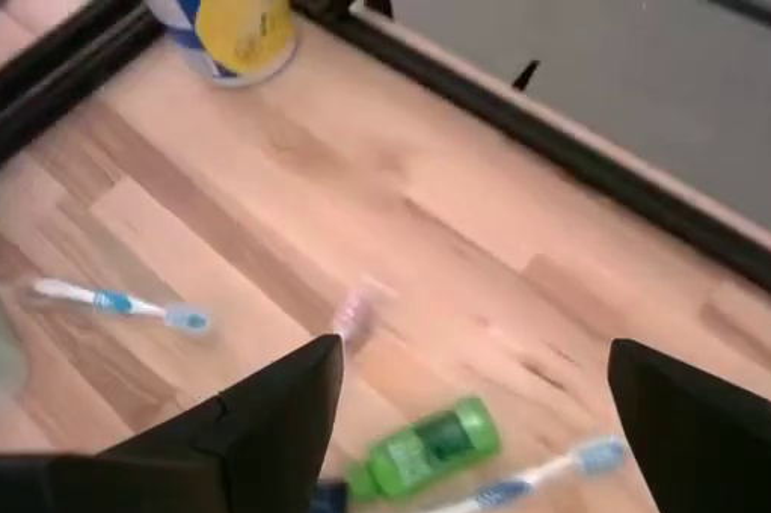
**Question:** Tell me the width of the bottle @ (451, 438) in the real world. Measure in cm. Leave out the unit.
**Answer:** 4

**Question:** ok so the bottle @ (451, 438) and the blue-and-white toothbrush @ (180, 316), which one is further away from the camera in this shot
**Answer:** blue-and-white toothbrush

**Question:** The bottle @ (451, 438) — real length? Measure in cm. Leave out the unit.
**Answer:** 10

